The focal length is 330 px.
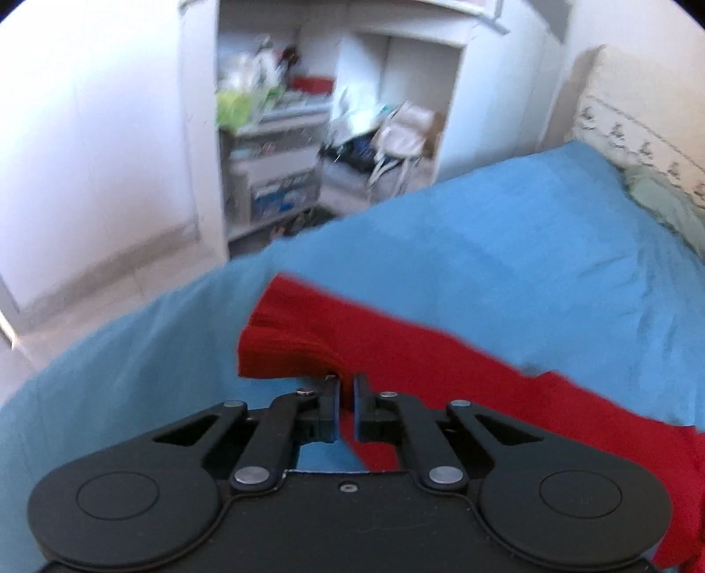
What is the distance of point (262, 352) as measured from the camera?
0.164 metres

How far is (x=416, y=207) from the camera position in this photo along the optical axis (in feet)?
1.048

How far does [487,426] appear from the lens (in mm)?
85

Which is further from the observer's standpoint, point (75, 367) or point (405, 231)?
point (405, 231)

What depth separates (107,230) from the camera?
720 mm

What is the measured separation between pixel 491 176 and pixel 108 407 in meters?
0.508

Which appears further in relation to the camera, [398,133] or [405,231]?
[398,133]

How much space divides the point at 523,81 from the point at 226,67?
0.910 m

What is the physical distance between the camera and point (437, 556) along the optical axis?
0.040 meters

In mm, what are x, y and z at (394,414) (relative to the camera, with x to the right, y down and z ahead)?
(14, 34, 99)

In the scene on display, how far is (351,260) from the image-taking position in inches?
9.96

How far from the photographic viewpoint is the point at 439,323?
0.729 ft

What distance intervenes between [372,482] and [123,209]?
96.2 centimetres

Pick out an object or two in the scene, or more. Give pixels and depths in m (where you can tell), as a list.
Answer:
- sleeve (287, 339)
- red sweater (396, 347): 0.189 m
- blue bedspread (484, 229): 0.314 m

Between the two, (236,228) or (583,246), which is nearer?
(583,246)

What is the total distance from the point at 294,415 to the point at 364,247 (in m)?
0.194

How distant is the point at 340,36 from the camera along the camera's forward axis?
2.022ft

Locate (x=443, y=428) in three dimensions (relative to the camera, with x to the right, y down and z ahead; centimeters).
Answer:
(2.8, 3.6, 8.9)
